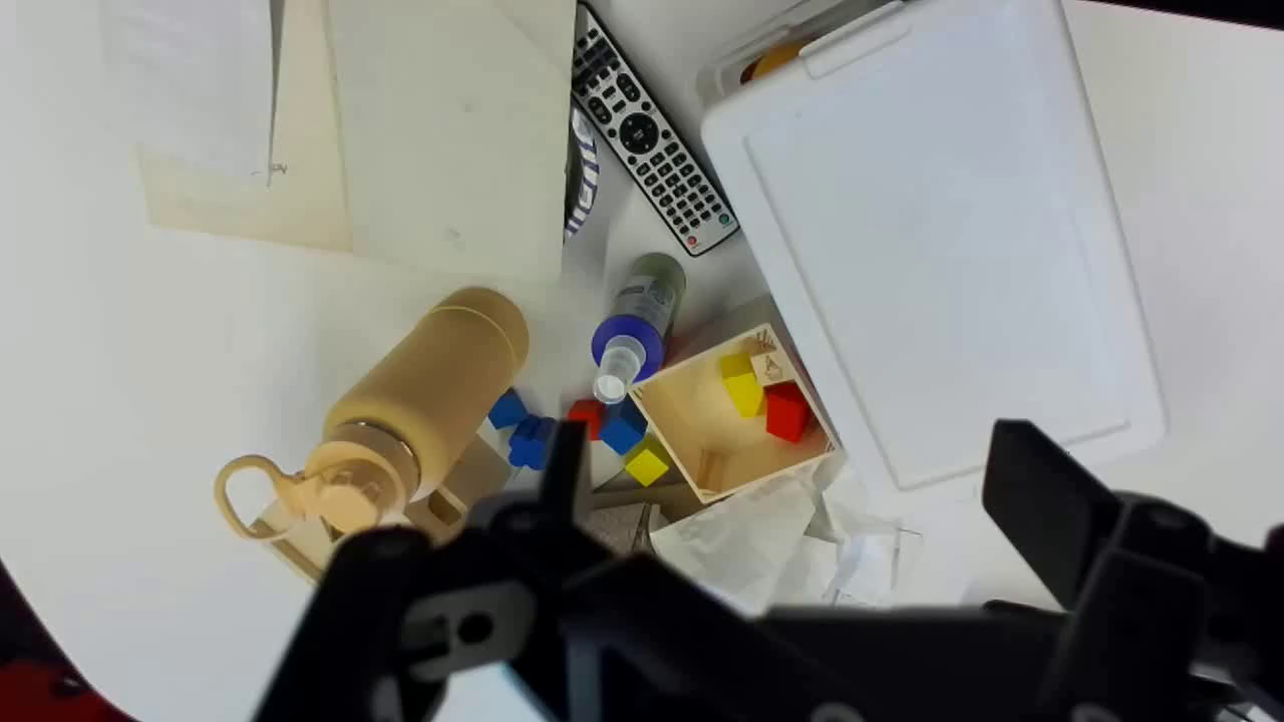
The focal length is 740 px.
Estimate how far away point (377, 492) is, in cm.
46.7
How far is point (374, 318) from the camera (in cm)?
68.3
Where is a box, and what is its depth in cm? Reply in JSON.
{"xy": [724, 449], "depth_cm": 68.4}
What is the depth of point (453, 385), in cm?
55.3
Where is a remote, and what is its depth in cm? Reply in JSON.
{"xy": [617, 101], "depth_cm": 54.2}
